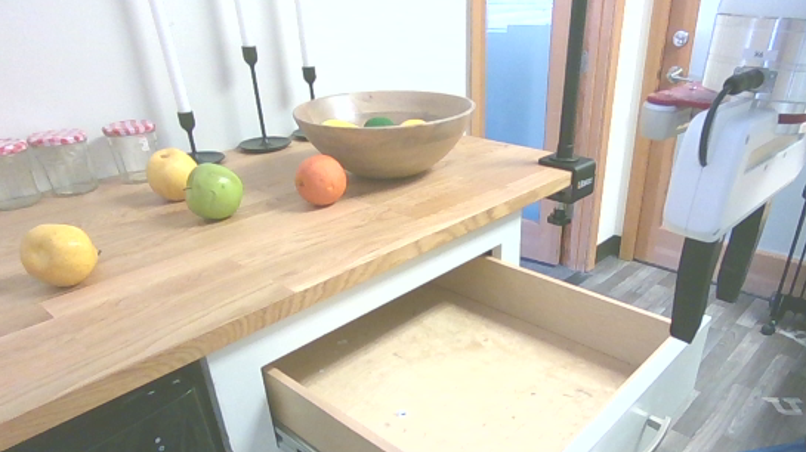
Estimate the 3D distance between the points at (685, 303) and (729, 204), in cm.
9.6
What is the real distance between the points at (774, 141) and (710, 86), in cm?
5.9
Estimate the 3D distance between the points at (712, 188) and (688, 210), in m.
0.019
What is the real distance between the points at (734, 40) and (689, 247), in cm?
13.4
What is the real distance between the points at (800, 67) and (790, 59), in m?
0.008
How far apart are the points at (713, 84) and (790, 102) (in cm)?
4.8
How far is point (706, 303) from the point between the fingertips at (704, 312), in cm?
5.6
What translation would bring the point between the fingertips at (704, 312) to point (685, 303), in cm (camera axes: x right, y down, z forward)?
-3.5, -0.8, -4.6
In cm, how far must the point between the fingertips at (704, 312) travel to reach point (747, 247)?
6.4
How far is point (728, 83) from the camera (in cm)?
32.9
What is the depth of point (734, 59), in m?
0.365
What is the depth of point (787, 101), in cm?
35.7
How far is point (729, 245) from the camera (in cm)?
48.5
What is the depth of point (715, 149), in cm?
33.9
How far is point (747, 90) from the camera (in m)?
0.351
